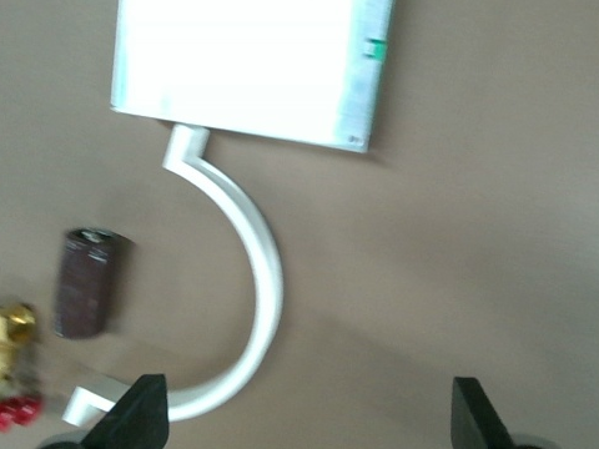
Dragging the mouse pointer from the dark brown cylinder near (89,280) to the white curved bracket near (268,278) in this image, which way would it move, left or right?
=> Right
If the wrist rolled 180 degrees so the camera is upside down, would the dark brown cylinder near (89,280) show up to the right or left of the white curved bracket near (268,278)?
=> Right
